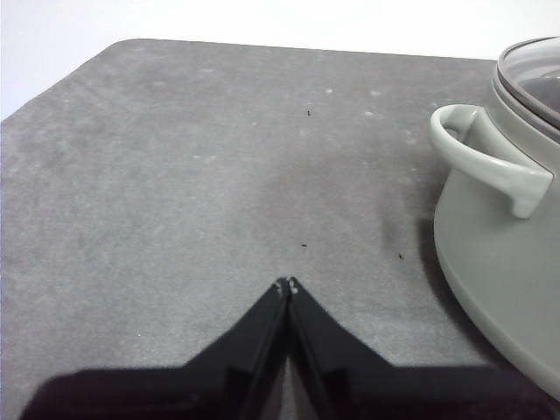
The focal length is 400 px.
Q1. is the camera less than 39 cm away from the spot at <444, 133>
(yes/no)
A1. Yes

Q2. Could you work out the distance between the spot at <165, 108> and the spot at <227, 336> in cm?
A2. 44.2 cm

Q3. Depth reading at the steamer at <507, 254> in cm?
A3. 19.0 cm

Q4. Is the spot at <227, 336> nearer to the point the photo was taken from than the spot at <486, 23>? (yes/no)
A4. Yes

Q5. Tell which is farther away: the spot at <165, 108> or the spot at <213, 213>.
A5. The spot at <165, 108>

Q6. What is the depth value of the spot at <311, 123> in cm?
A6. 47.2 cm

